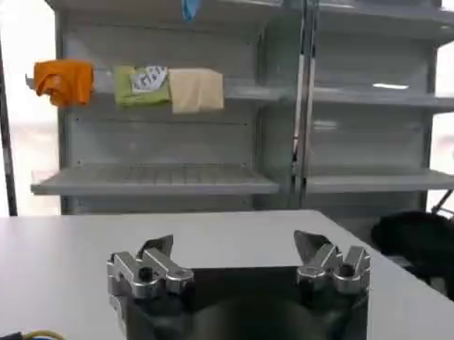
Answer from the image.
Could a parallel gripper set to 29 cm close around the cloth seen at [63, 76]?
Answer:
yes
